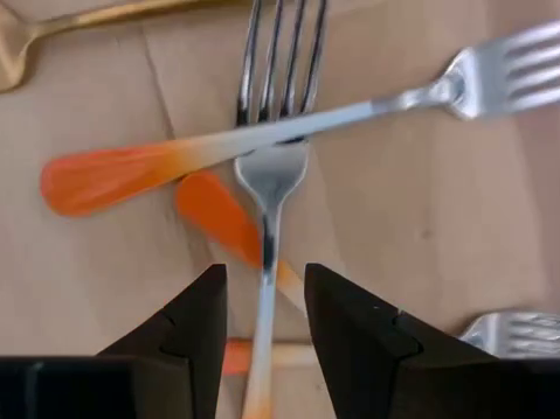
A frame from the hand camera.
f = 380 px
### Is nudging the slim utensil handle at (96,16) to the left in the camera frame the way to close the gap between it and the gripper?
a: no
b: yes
a

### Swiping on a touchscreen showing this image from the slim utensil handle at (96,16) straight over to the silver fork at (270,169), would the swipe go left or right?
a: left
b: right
b

